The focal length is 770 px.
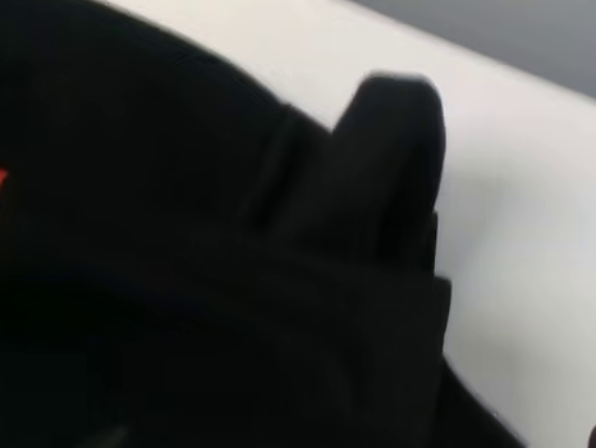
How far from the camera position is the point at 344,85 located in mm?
260

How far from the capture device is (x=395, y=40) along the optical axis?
0.875 ft

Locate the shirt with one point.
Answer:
(180, 301)

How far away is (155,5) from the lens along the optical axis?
0.25 meters

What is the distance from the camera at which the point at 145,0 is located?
25.0 centimetres

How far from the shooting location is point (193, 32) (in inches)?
9.93

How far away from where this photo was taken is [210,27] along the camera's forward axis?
25.4cm

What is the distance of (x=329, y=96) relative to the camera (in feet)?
0.85

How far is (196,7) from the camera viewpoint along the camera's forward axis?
25.4cm
